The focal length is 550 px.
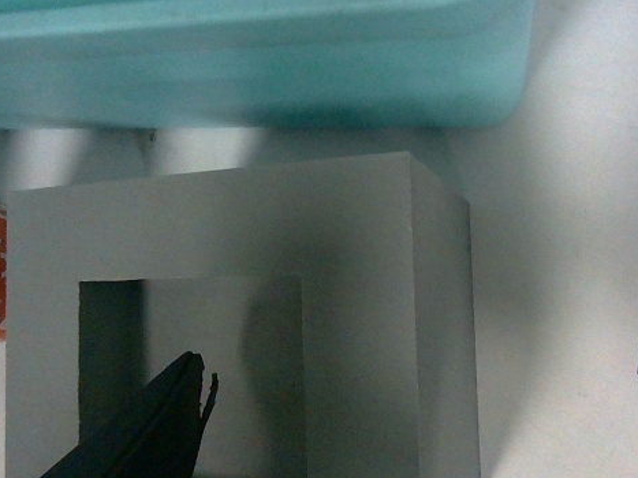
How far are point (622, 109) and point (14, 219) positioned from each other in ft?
0.518

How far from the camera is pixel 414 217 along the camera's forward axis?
0.093m

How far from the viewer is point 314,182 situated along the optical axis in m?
0.098

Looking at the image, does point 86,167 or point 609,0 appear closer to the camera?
point 609,0

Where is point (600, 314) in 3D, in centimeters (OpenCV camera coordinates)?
(8.0, 2.2, 14.8)

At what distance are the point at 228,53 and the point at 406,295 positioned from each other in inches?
2.10

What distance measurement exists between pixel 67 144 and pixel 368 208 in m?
0.174

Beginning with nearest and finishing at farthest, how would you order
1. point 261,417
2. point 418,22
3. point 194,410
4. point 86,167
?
1. point 418,22
2. point 194,410
3. point 261,417
4. point 86,167

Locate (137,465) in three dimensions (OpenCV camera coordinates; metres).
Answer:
(-0.025, 0.031, 0.077)

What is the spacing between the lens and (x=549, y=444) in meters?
0.152

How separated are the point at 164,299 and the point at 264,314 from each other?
25 mm

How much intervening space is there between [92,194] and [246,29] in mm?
53

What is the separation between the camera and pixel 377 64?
0.101m

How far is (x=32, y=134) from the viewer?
0.233 meters

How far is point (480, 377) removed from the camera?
161mm

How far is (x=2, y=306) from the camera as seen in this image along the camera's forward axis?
0.533 feet

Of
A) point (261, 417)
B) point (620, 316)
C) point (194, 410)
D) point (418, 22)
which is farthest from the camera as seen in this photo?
point (620, 316)

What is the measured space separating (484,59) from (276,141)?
10.4cm

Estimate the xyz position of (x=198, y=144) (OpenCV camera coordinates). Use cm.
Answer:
(-4.4, -3.5, 20.1)

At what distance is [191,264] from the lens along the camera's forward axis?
0.106m

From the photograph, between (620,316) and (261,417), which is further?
(620,316)

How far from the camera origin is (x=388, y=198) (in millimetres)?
93

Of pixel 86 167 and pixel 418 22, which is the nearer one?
pixel 418 22
